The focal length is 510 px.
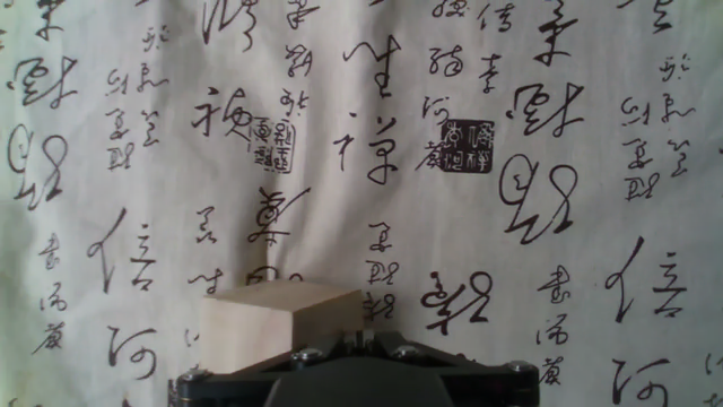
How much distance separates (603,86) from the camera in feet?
0.984

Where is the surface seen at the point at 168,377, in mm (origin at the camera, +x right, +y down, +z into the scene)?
(-119, 108, 312)

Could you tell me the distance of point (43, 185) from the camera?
311 millimetres

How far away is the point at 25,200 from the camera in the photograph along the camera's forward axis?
0.311 meters

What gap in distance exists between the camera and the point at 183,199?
0.311 meters

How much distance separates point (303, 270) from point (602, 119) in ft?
0.651

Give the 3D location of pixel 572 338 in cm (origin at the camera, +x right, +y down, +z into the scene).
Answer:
(12.2, 8.2, 30.1)

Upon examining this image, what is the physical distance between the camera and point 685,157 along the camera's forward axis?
0.297 meters

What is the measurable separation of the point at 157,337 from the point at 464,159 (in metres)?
0.215

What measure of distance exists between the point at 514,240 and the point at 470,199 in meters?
0.035

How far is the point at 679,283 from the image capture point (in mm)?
297

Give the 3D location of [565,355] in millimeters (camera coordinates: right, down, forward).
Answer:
(118, 92, 301)

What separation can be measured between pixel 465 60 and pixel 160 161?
0.635ft

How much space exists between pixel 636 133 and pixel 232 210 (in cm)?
24.4

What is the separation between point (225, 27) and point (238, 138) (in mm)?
67

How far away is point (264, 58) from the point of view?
0.308m

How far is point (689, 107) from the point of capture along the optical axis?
0.297 meters

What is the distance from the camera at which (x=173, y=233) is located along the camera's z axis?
31.2cm
